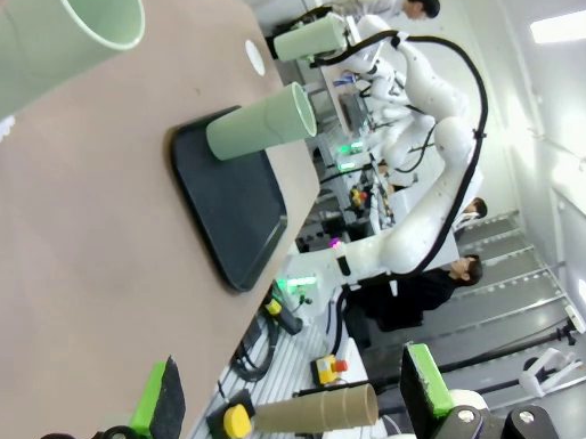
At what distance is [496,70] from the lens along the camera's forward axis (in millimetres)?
4201

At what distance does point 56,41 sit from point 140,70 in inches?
13.43

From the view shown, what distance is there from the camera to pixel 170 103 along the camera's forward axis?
22.33 inches

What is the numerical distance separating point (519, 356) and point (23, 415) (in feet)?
13.465

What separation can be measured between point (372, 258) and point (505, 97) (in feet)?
13.600

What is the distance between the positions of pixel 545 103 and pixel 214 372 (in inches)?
157.75

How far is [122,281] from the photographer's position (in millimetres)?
391

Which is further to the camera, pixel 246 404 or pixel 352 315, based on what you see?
pixel 352 315

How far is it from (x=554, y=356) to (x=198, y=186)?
4.561 ft

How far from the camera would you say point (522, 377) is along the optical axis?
1298 mm

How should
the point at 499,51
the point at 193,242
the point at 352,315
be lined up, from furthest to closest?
the point at 499,51 → the point at 352,315 → the point at 193,242

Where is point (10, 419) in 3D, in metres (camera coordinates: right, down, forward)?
(-0.203, 0.148, 0.228)

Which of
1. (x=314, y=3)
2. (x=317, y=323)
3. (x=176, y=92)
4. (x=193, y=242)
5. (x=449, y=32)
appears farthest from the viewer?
(x=449, y=32)

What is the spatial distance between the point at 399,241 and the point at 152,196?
0.728 m

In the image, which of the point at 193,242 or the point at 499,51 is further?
the point at 499,51

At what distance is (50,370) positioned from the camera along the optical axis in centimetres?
27.9

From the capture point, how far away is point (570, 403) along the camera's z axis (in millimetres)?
2557

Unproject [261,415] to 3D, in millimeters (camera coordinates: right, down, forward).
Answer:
(-62, 415, 813)

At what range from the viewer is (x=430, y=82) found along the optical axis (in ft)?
3.641

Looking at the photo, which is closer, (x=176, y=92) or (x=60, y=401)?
(x=60, y=401)

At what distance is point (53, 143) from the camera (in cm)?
34.2

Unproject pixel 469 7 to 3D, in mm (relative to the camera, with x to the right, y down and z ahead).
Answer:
(2110, -2473, 4155)

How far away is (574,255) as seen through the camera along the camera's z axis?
3.655 metres
